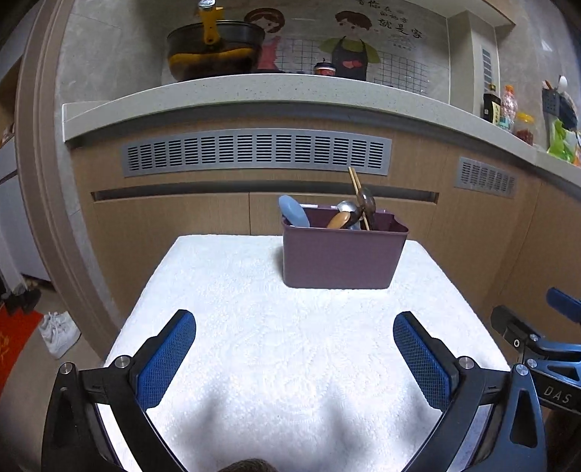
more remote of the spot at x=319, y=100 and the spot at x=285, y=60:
The spot at x=285, y=60.
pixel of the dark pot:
x=214, y=50
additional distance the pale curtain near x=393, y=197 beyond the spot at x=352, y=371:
Not visible.
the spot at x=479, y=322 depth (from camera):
10 inches.
